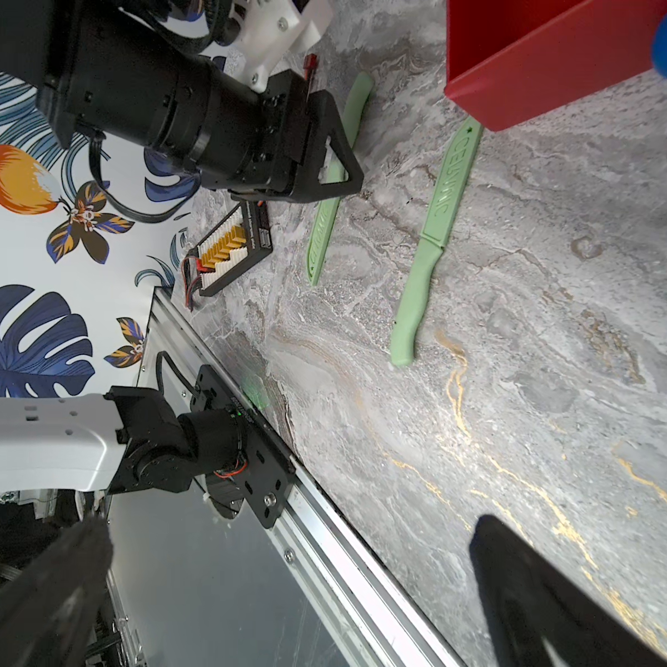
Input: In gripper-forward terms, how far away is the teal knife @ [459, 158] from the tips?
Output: 211mm.
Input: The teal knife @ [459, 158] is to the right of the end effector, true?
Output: Yep.
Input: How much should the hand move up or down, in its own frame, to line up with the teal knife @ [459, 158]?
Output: Up by 70mm.
